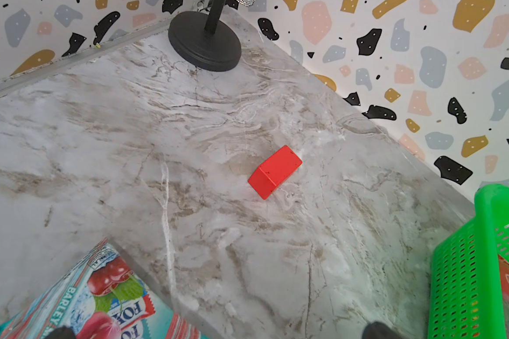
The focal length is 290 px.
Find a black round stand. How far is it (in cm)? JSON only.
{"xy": [208, 50], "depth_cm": 40.5}
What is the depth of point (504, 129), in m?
0.43
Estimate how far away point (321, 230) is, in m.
0.33
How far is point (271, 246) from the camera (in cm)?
29.7
